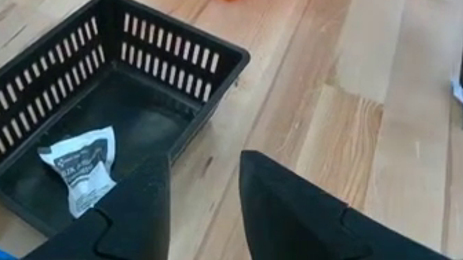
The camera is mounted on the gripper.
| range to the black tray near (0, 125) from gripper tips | 19.0 centimetres. |
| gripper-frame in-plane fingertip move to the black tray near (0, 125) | 11.0 centimetres left, 5.2 centimetres down. |
